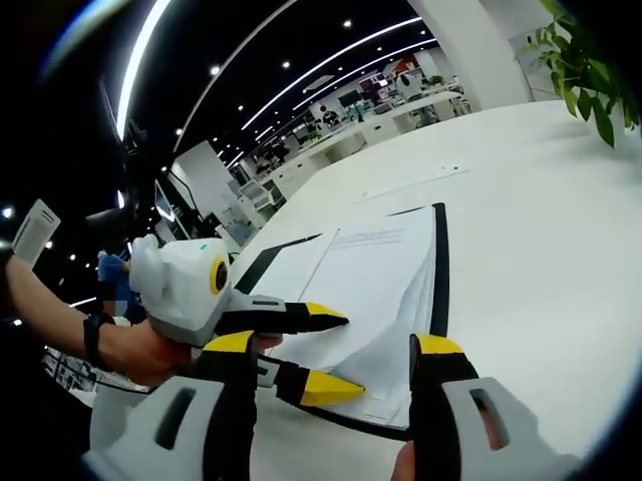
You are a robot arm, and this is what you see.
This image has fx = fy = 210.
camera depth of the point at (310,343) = 22.4 cm
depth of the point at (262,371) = 12.8 cm
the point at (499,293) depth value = 14.9 cm
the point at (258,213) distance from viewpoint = 345.8 cm
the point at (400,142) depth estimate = 76.0 cm
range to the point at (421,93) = 314.3 cm
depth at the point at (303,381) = 13.1 cm
